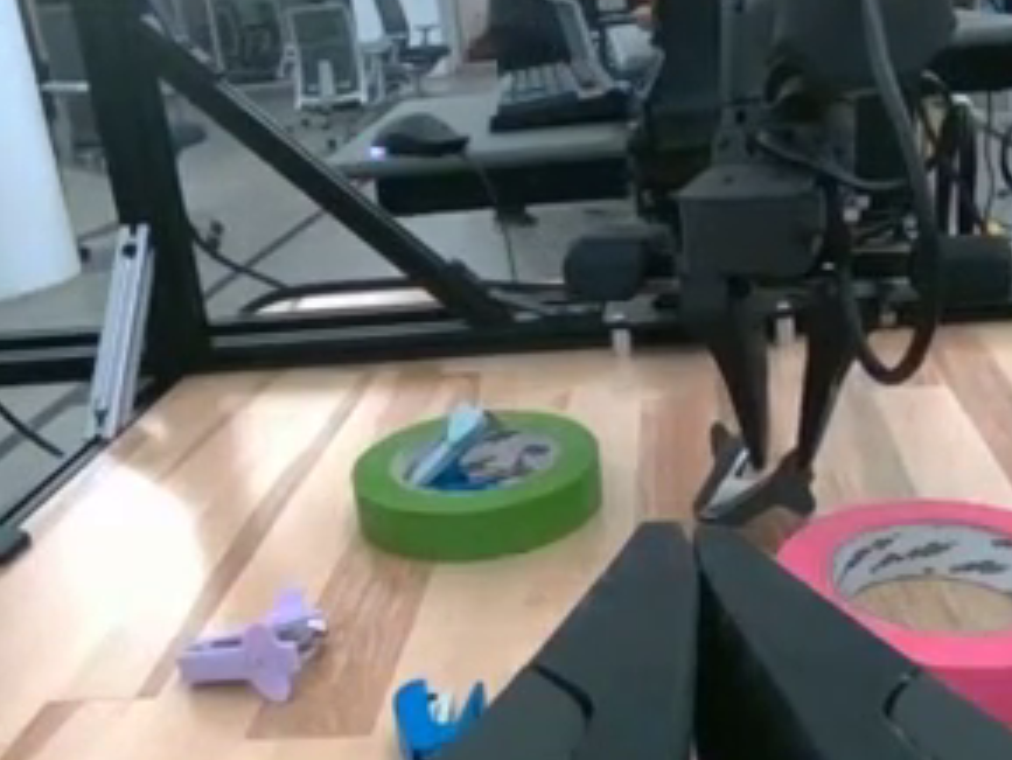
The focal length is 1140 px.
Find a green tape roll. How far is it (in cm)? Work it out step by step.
Position in the image: (453, 527)
Edges: (358, 500), (601, 476)
Size in the image = √((601 − 358)² + (500 − 476)²) = 244 px
True size ≈ 11.3 cm
Depth = focal length × true size ÷ size in the image = 1140 × 11.3 ÷ 244 = 52.8 cm
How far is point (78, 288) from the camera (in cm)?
405.1
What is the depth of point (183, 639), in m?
0.463
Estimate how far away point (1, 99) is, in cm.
371.9
